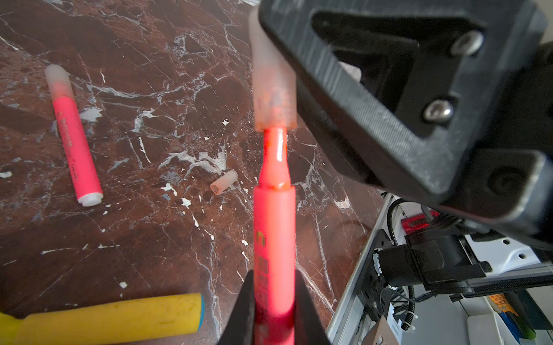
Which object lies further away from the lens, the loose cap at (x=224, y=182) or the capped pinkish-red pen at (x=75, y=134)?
loose cap

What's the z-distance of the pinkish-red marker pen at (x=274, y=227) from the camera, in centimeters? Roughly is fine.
6

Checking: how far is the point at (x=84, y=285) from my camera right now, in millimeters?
142

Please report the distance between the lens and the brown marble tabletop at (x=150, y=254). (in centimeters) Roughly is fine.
17

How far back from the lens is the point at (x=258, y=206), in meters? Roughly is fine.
0.06

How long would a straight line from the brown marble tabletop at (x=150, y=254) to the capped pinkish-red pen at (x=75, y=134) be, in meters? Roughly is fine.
0.12

